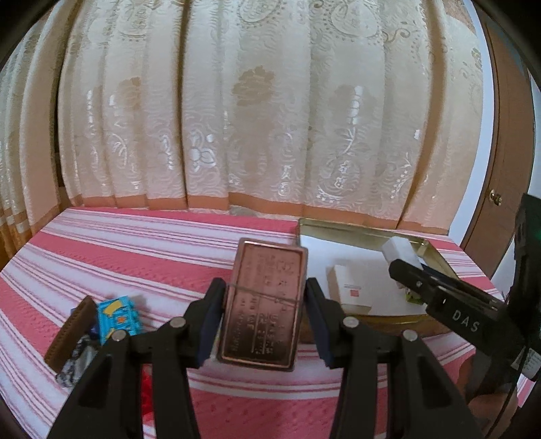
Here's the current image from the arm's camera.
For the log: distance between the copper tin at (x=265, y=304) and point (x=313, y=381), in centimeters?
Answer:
I get 12.5 centimeters.
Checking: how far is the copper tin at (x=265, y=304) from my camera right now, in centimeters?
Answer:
I'd estimate 10.4 centimeters.
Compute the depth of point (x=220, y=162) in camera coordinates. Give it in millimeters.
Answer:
Close to 365 millimeters.
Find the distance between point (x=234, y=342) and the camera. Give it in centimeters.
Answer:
Roughly 9.3 centimeters from the viewpoint.
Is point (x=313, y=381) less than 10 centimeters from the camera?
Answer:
no
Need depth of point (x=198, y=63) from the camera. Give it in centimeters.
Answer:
That's 25.0 centimeters.
